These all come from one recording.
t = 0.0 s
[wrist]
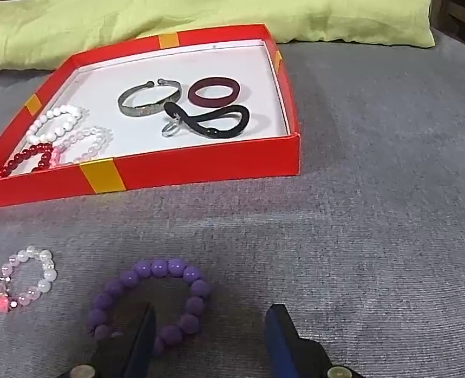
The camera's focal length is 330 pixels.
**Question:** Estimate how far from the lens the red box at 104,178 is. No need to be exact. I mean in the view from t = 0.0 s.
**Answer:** About 21 centimeters.

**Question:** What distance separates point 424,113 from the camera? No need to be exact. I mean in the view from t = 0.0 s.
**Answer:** About 28 centimeters.

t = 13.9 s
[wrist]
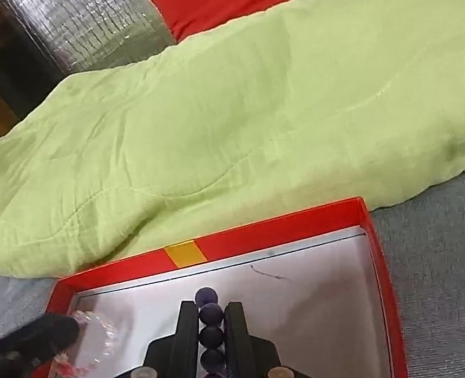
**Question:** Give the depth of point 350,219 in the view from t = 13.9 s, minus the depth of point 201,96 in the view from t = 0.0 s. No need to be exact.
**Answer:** -9 centimeters.

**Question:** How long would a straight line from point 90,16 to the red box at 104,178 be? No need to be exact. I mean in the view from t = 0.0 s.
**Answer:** About 33 centimeters.

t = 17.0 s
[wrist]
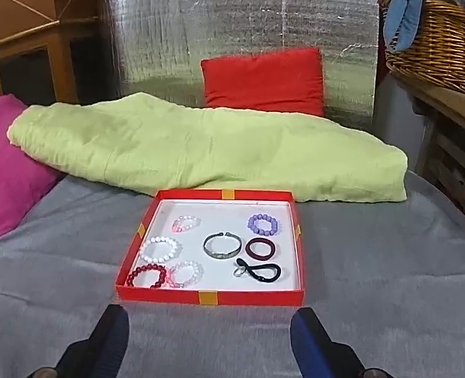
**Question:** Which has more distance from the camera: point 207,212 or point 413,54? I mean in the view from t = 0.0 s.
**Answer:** Point 413,54.

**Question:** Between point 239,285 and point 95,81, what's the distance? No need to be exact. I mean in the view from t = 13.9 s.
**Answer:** About 47 centimeters.

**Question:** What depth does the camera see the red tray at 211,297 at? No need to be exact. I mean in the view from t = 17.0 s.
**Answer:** About 43 centimeters.

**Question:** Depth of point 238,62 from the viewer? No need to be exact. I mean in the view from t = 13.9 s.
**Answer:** About 27 centimeters.

